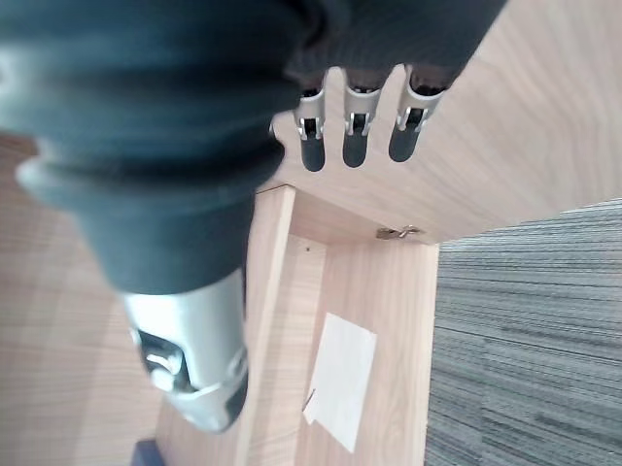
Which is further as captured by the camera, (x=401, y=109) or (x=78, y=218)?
(x=401, y=109)

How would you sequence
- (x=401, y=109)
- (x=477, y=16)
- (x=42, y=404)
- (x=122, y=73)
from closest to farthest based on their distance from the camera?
1. (x=122, y=73)
2. (x=477, y=16)
3. (x=401, y=109)
4. (x=42, y=404)

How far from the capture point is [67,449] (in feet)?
1.501

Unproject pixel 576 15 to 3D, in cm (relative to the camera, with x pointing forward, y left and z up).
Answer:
(15.3, -14.4, 12.0)

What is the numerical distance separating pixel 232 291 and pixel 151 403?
0.568 metres

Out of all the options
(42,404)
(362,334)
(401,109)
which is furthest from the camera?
(362,334)

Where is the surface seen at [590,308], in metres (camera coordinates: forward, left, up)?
(0.633, -0.610, -0.126)

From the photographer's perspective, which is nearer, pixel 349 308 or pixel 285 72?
pixel 285 72

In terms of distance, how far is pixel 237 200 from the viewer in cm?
6.1

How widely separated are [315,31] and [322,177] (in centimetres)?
29.9

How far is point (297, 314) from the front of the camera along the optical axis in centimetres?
63.5

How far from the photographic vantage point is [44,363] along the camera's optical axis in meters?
0.444

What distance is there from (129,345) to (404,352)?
0.468 meters

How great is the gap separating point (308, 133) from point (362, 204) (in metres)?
0.276

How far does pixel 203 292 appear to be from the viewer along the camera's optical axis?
0.220ft

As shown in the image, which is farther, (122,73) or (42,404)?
(42,404)

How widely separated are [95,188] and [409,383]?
0.581 meters

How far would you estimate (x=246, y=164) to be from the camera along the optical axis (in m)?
0.059

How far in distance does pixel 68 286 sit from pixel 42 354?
0.332ft

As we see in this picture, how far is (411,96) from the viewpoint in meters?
0.133

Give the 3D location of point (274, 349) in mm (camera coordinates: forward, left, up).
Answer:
(597, 42, -197)

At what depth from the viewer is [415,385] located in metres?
0.522

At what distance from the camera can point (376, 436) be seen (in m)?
0.533
